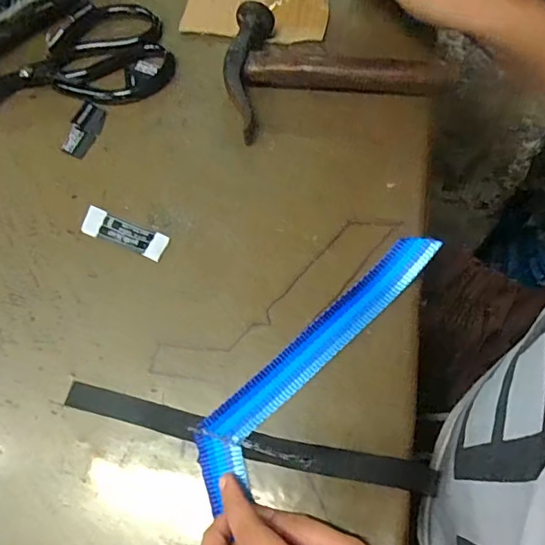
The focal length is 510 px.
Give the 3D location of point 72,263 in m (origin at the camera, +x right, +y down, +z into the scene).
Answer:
(-0.142, -0.007, 0.359)

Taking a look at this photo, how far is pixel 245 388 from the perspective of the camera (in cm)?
31.9

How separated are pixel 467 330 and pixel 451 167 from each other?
367 mm

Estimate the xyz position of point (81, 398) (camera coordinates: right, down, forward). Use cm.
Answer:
(-11.9, 7.9, 31.7)

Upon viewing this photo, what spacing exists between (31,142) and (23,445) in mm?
233

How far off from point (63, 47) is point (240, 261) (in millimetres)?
255

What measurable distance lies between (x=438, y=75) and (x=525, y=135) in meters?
0.342

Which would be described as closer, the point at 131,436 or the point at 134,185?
the point at 131,436

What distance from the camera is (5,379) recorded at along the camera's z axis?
0.325 metres

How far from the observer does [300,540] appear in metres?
0.260

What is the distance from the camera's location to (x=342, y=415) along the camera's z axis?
310 mm

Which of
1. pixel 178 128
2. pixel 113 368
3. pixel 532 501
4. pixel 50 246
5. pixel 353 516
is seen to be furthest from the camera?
pixel 178 128

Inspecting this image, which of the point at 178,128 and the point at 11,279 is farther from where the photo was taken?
the point at 178,128

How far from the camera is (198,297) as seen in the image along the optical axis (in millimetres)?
345

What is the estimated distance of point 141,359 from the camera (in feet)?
1.081

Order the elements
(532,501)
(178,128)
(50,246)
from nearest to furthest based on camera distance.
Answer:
(532,501) < (50,246) < (178,128)

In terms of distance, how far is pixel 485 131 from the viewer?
66.8cm

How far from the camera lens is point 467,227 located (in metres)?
0.871

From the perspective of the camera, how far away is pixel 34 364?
0.328 meters

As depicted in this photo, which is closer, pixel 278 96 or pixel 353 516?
pixel 353 516

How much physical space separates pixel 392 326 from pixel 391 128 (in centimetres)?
16.0

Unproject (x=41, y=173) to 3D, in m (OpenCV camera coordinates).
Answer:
(-0.179, -0.077, 0.391)

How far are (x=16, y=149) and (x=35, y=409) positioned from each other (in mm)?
209
